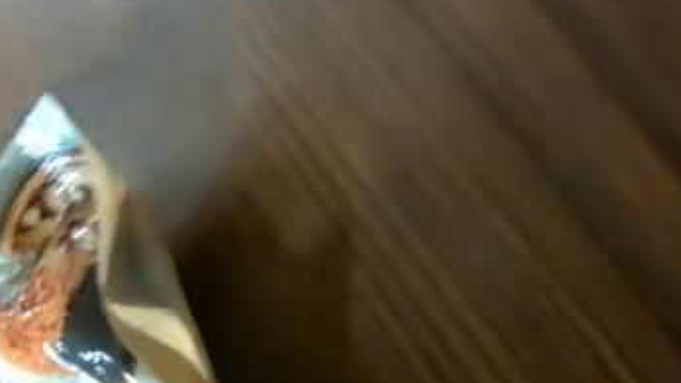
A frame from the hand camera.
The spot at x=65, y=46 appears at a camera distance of 10.7 centimeters.
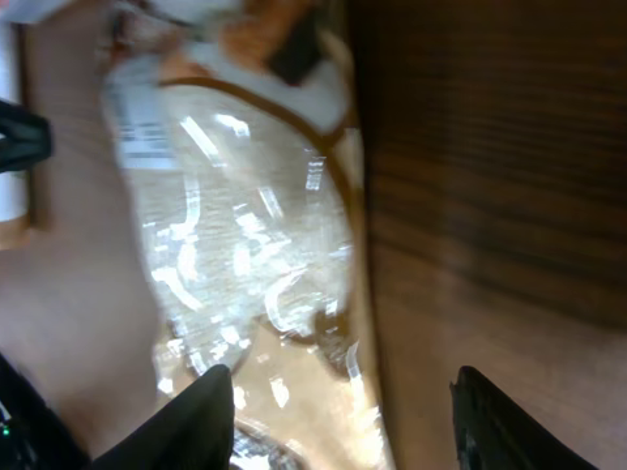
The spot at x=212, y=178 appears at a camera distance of 14.2 centimeters.
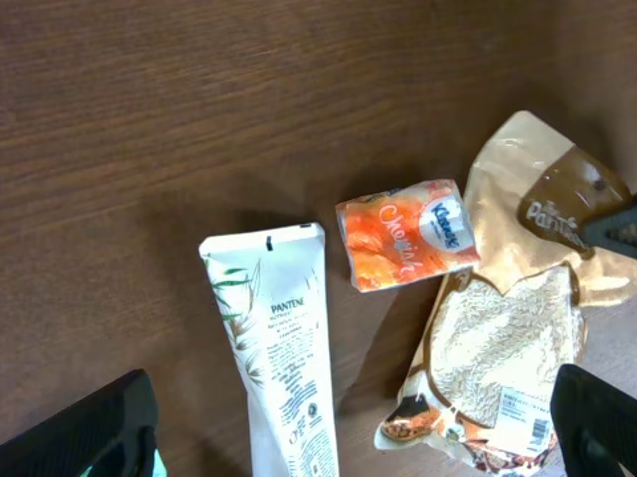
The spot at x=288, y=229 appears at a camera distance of 24.0 centimeters.
